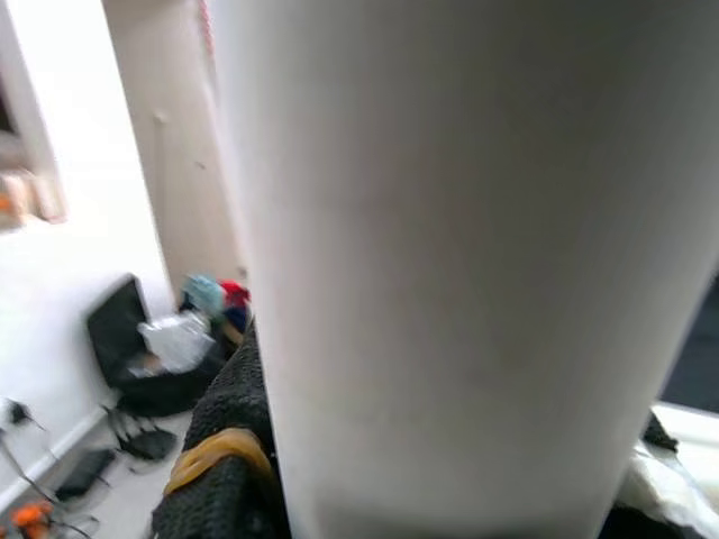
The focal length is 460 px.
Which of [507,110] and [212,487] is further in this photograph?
[212,487]

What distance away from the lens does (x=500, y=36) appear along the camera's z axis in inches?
1.29

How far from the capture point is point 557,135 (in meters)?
0.04

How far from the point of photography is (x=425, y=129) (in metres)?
0.04

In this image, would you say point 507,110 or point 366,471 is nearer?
point 507,110

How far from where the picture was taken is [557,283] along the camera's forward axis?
0.04 meters

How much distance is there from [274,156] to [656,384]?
0.06 meters

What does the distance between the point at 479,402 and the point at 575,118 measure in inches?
1.27

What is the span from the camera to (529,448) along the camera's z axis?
0.05 meters

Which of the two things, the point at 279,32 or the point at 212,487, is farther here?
the point at 212,487

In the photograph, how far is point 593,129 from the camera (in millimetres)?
35

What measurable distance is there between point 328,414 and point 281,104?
37 millimetres

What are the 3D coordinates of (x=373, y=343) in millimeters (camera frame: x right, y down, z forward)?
(2, 8, 49)

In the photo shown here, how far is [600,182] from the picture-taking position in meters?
0.04

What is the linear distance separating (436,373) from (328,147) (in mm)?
27

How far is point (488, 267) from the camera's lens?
42mm

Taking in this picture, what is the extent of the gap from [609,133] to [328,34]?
0.078ft

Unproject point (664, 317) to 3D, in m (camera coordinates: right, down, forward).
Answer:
(0.033, 0.005, 0.048)

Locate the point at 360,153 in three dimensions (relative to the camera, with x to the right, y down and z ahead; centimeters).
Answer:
(0.0, -1.0, 4.1)

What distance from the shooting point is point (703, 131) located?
0.04 metres

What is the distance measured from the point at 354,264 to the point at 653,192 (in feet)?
0.09
